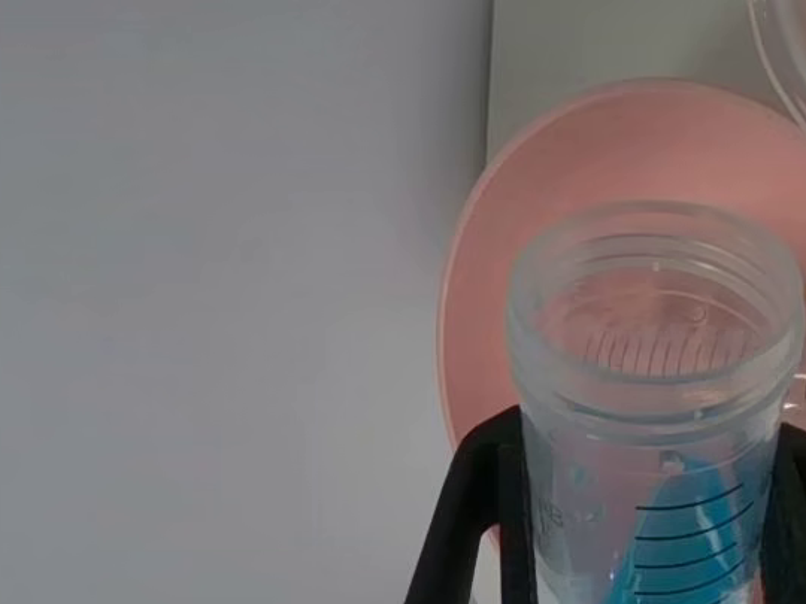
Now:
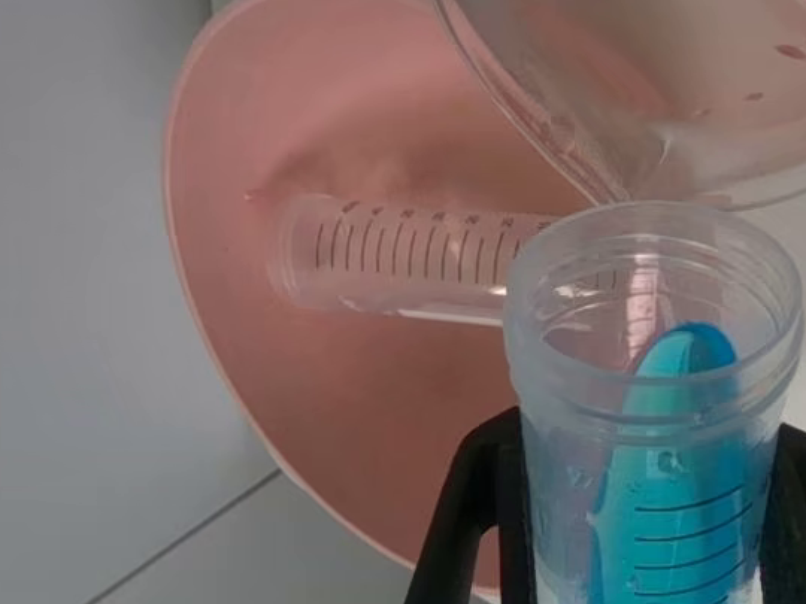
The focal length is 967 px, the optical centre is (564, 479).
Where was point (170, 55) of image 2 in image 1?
[447, 214]
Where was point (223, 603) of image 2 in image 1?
out of view
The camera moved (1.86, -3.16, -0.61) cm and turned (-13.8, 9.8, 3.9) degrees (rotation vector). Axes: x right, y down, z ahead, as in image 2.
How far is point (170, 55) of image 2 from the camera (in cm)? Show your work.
Same point in image 1: (447, 214)
Lens distortion: small
Without the rotation = (447, 214) rotated by (13.8, -9.8, -3.9) degrees = (222, -61)
Disparity in y = -61 - 55 = -116 px
Pixels from centre = -61 - 479 = -540 px
Depth = (focal length × move down - pixels from centre × move ahead) / disparity = (967 × (-3.16) - (-540) × (-0.61)) / (-116) = (-3055.72 - 329.4) / (-116) = -3385.12 / (-116) = 29.2 cm
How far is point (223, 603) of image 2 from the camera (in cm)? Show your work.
Same point in image 1: out of view, so can't triangulate
Estimated depth ≈ 45.7 cm
